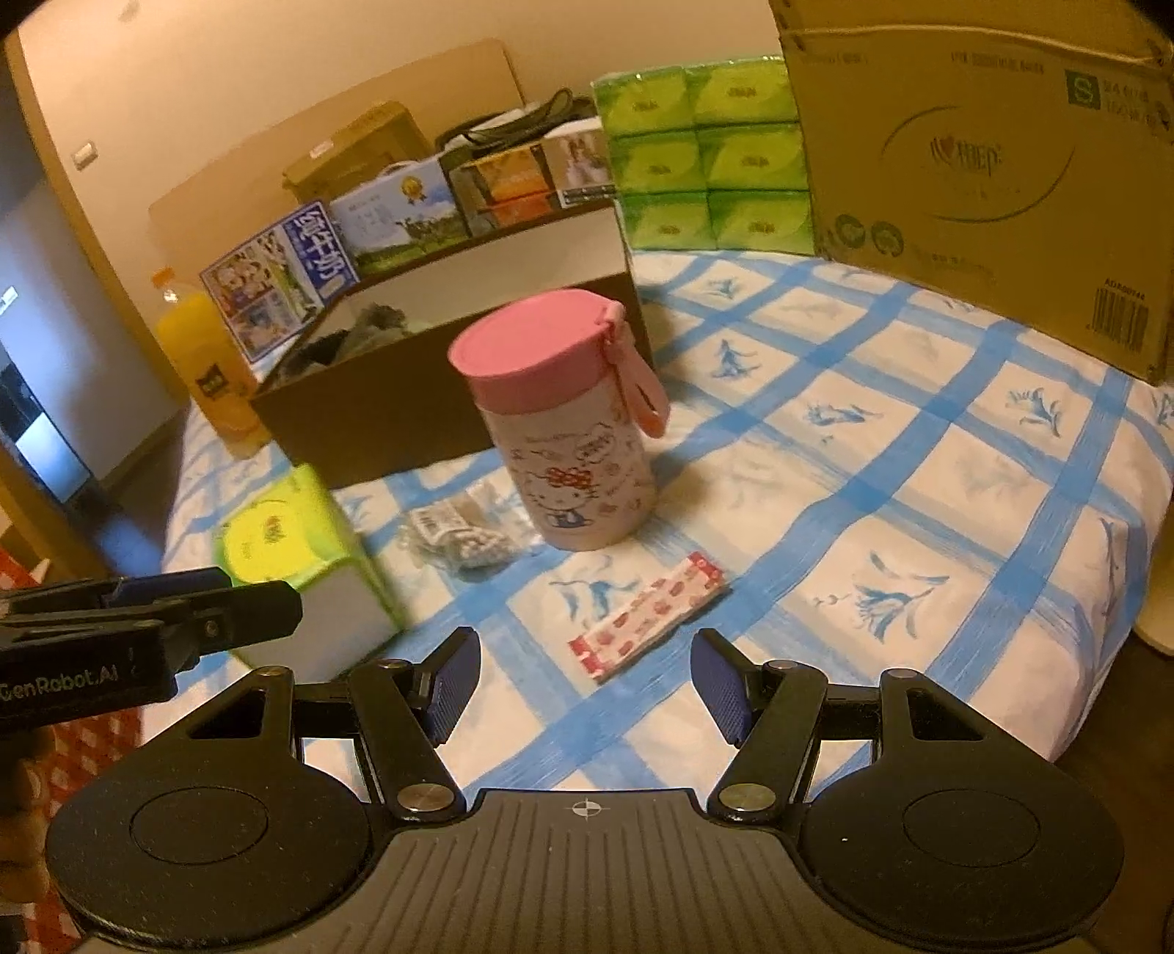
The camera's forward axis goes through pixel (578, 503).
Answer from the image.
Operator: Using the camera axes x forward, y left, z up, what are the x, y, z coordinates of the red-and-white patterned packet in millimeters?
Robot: (285, -16, -72)
